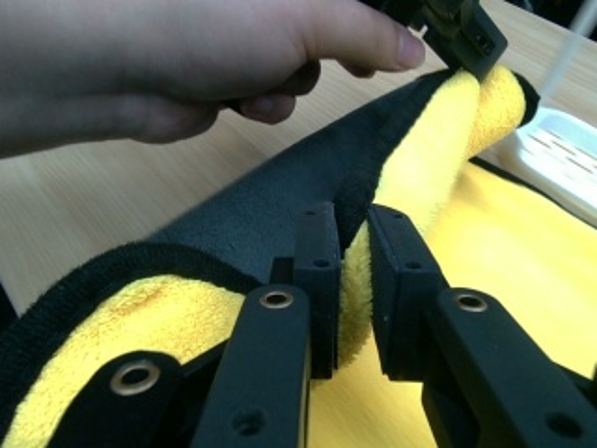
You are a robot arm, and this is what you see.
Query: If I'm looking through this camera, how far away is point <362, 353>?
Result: 17.7 cm.
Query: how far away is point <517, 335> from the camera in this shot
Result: 6.1 cm.
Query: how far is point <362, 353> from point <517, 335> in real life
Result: 12.4 cm.
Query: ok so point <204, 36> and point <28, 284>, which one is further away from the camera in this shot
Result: Point <28, 284>.
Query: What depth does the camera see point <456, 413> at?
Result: 6.6 cm.
